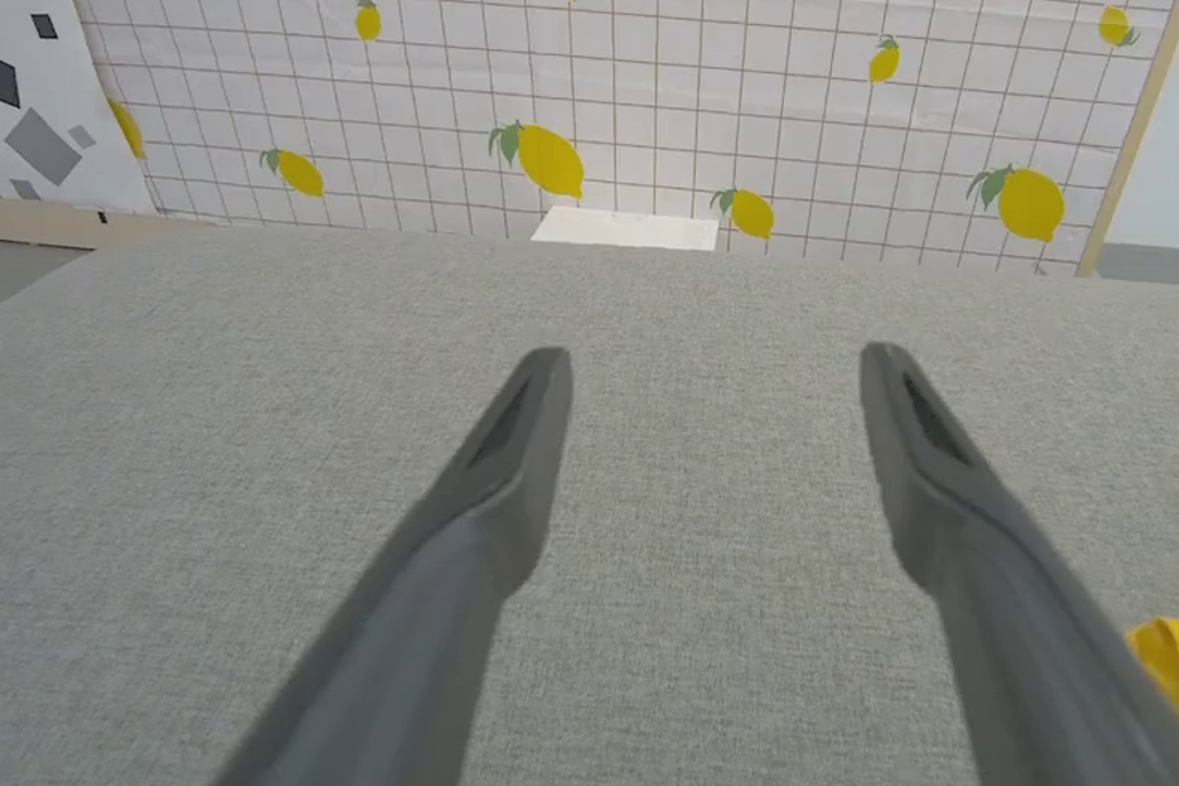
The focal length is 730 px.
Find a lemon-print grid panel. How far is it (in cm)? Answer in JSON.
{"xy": [632, 2], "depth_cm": 79.6}
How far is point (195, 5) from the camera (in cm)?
84.6
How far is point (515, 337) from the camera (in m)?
0.324
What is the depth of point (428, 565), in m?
0.073
